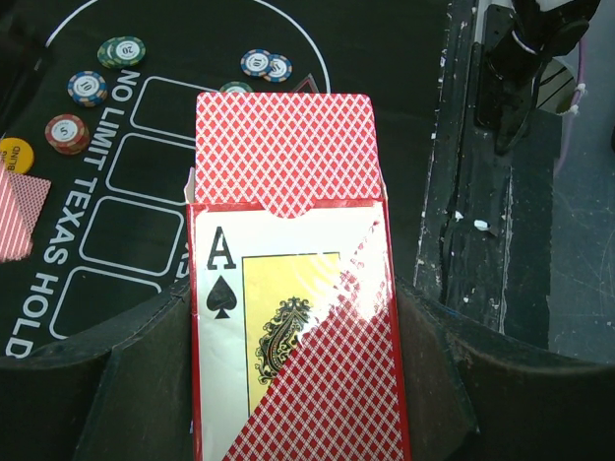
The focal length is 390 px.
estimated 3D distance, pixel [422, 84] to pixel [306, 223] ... 44 cm
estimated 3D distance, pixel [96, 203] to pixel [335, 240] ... 37 cm
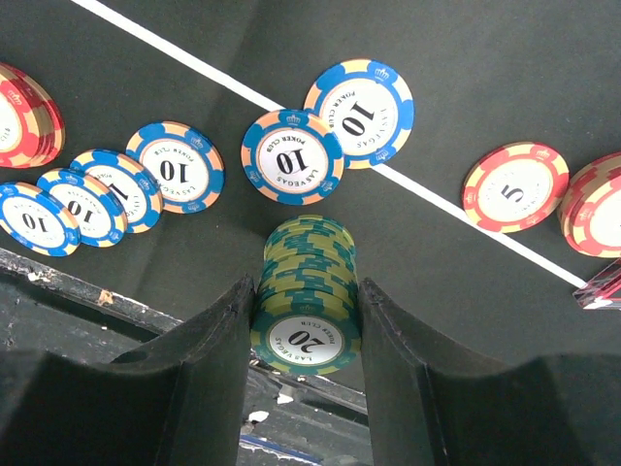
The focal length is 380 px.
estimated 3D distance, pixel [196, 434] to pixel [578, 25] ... 16 cm
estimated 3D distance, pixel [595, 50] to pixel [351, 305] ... 12 cm
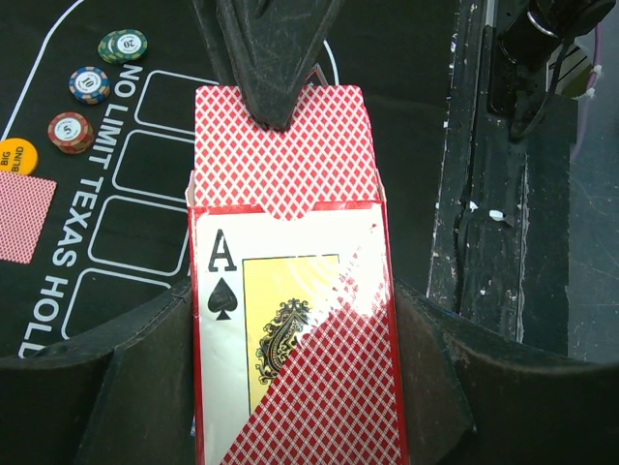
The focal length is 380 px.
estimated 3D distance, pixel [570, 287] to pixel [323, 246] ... 42 cm
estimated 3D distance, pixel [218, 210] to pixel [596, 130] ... 54 cm
